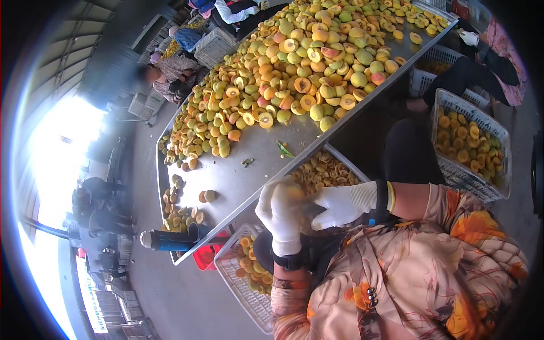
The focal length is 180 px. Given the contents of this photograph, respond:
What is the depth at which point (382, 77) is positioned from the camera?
0.452m

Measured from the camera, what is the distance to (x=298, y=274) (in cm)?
31.4

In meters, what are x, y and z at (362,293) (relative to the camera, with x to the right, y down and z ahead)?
(0.121, 0.174, 0.193)

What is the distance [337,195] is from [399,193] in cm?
11.2

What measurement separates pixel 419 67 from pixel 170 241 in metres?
1.683

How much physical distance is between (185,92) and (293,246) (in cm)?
155.4

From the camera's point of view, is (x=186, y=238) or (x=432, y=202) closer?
(x=432, y=202)

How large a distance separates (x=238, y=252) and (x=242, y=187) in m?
0.470

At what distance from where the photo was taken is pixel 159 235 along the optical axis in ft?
1.996

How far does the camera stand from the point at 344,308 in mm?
185

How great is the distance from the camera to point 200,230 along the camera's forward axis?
69.9cm

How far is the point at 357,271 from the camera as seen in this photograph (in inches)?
9.58

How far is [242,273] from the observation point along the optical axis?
0.866 metres

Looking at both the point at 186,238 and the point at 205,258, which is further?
the point at 205,258

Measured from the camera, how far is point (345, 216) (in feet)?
0.889

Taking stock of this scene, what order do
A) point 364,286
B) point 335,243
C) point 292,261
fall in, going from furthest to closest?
point 335,243
point 292,261
point 364,286

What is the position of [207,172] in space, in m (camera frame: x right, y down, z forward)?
(-0.374, -0.015, 0.841)

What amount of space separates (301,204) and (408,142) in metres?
0.352

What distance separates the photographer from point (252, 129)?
0.750 metres

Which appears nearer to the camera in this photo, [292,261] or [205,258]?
[292,261]

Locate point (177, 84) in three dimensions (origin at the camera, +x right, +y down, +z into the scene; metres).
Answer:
(-0.877, -0.779, 1.151)

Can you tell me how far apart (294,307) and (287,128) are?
584mm

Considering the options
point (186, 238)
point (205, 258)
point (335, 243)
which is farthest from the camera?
point (205, 258)
